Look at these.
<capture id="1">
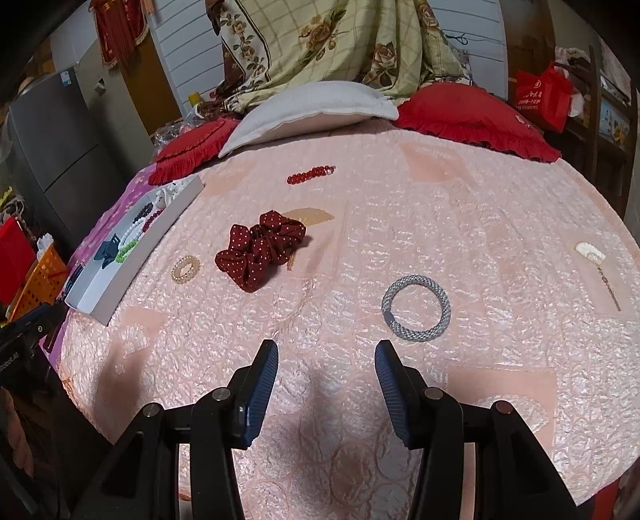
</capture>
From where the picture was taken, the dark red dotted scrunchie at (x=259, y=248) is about 9 in away.
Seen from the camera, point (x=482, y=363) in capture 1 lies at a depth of 6 in.
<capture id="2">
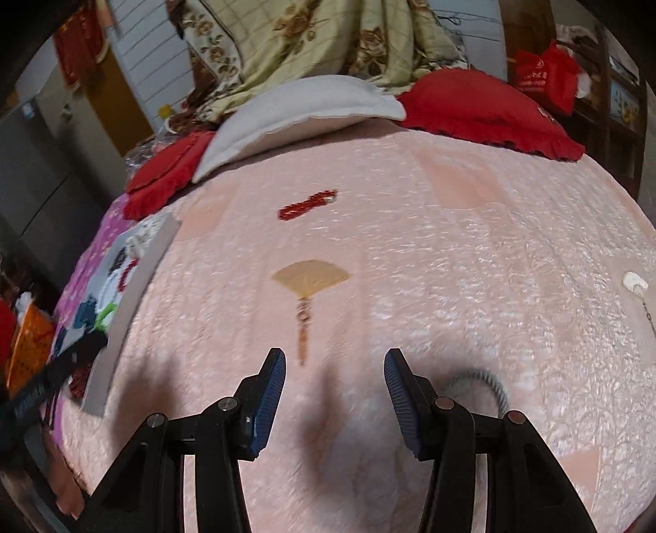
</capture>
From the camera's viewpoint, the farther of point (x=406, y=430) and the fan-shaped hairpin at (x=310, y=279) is the fan-shaped hairpin at (x=310, y=279).
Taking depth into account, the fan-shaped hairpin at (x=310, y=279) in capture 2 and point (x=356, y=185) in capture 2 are 6 in apart.
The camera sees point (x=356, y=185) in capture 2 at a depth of 12 in.
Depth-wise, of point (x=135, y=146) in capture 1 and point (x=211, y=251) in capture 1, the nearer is point (x=211, y=251) in capture 1.
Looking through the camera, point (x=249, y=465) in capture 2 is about 6 in away.
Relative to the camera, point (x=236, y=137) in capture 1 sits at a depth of 19 in.
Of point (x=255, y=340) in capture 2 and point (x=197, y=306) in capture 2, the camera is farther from point (x=197, y=306) in capture 2.
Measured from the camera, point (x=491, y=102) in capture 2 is 11 in away.
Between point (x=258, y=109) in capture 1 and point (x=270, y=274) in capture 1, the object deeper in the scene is point (x=258, y=109) in capture 1.
